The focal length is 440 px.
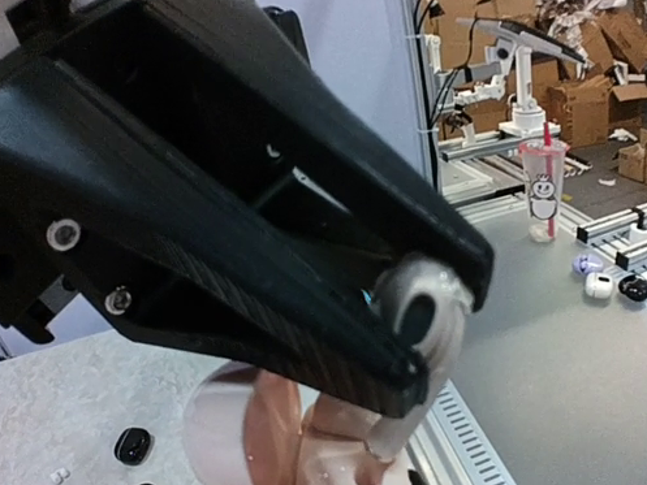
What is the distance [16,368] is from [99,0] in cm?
92.5

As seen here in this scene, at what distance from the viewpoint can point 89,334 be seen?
2.747ft

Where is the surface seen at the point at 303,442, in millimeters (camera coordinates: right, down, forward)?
(-4, 37, 77)

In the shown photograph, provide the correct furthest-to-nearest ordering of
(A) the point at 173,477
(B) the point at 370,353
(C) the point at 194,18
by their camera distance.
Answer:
(A) the point at 173,477 > (C) the point at 194,18 > (B) the point at 370,353

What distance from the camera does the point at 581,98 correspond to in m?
3.324

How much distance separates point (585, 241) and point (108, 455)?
2.800ft

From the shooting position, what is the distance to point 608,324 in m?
0.526

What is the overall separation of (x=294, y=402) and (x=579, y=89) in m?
4.156

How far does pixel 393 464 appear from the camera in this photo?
73 mm

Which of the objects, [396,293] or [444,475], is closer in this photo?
[396,293]

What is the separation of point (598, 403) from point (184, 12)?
539 mm

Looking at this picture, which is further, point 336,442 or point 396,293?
point 336,442

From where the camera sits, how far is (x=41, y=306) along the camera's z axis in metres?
0.099

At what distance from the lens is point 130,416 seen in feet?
1.862

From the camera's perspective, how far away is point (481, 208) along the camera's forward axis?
931 millimetres

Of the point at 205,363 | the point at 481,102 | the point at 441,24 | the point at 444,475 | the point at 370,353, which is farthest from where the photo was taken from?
the point at 441,24

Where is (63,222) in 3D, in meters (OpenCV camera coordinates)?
(-0.047, -0.004, 0.070)

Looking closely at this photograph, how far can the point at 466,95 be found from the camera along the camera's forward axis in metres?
1.211

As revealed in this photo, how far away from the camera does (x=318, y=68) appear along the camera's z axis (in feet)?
2.468

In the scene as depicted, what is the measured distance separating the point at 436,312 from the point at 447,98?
821 mm

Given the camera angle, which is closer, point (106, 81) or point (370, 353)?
point (370, 353)

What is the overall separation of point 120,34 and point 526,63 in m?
1.415

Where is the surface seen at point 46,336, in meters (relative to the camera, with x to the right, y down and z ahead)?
(-0.076, 0.024, 0.102)
